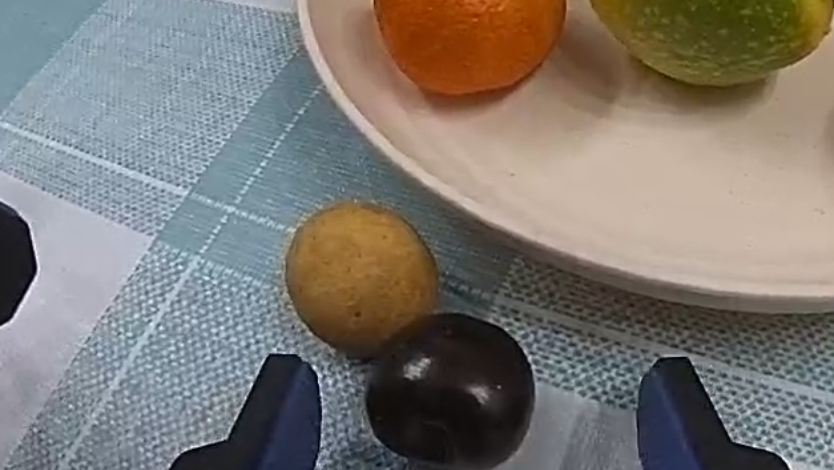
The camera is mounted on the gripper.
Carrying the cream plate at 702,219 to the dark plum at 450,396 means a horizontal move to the left in the frame.
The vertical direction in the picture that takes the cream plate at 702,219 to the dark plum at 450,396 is down.
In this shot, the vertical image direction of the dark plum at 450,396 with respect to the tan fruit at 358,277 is down.
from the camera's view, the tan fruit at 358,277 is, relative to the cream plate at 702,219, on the left.
